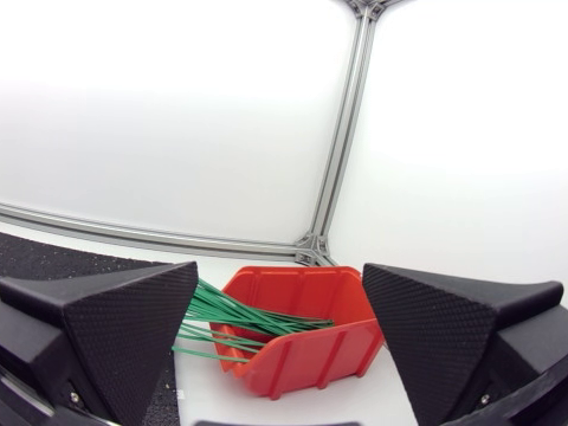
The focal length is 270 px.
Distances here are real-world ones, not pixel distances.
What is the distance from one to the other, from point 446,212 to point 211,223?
0.524 meters

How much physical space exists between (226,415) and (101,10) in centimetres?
81.5

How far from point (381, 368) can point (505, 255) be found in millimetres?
258

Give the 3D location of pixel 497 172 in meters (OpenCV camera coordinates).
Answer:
(0.310, -0.055, 0.296)

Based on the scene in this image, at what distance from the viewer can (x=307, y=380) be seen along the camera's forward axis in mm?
297

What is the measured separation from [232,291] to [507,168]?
43.1 centimetres

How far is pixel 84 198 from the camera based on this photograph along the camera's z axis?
1.721 ft

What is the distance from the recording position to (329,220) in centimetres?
70.7

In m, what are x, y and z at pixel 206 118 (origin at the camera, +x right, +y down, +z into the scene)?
(-0.179, -0.216, 0.576)

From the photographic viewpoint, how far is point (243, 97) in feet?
1.924

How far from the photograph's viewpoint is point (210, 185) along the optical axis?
0.626 meters

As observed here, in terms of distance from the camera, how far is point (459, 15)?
0.326 m

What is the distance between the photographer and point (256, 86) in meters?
0.587

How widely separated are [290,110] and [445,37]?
16.09 inches

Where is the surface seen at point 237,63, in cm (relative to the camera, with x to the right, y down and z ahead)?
(-11.0, -35.0, 55.4)

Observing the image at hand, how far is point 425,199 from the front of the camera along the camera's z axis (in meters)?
0.428

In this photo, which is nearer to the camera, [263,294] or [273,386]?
[273,386]

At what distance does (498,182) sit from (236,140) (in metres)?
0.546

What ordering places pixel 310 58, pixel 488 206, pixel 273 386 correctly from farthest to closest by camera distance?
pixel 310 58 → pixel 488 206 → pixel 273 386

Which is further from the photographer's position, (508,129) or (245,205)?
(245,205)

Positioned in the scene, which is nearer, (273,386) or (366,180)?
(273,386)

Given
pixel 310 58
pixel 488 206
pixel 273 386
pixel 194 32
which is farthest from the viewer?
pixel 310 58

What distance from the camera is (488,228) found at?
307 millimetres
